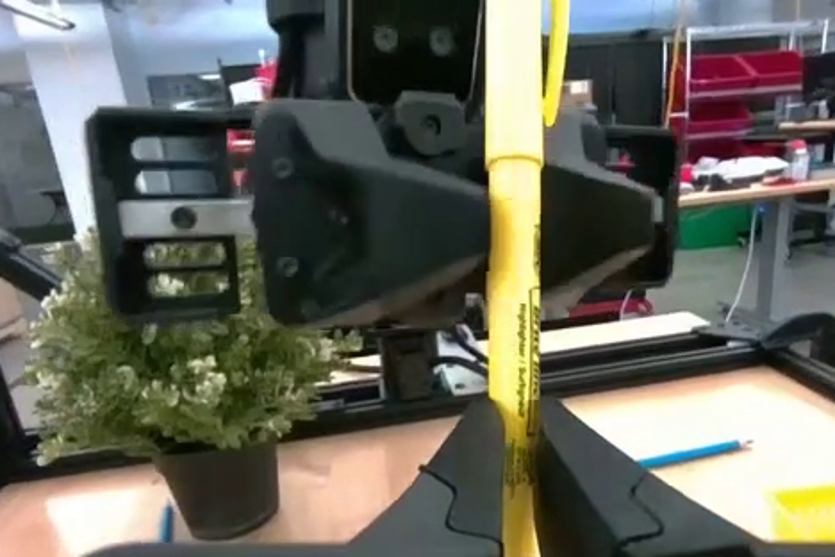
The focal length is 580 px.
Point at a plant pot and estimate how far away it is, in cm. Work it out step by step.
Pixel: (223, 482)
Opposite edges: (173, 499), (277, 486)
Size in the image = sqrt((277 - 173)**2 + (499 - 486)**2) = 105 px
Physical size ~ 6.7 cm
Distance = focal length * physical size / size in the image = 580 * 6.7 / 105 = 37.0 cm
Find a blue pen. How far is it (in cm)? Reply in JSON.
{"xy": [727, 447], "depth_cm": 45.3}
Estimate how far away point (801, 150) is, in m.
2.649
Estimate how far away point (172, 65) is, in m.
4.531
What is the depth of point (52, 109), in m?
4.366
